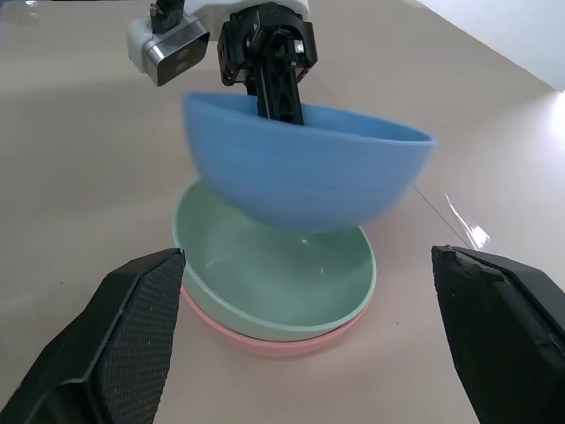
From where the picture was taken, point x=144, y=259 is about 0.087 meters away.
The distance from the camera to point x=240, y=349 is 0.268 meters.
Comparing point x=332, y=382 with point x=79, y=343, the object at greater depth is point x=332, y=382.
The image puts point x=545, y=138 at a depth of 0.552 meters.
